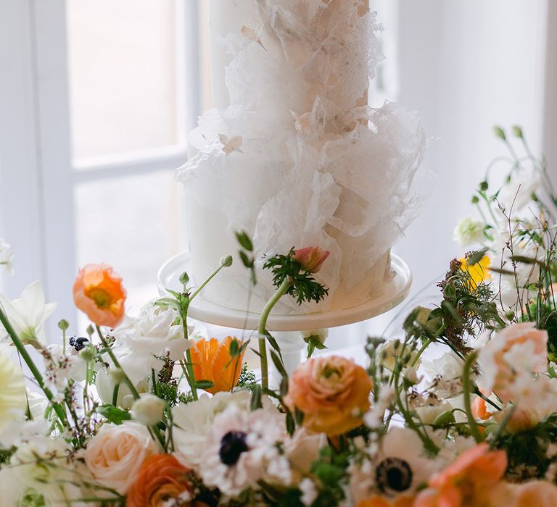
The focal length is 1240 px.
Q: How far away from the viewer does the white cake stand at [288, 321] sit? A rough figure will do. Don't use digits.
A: one thousand two hundred eighty-six millimetres
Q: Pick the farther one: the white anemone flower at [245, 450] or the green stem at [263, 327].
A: the green stem
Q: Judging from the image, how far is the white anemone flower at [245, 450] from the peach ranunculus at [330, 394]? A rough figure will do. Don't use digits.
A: eighty-five millimetres
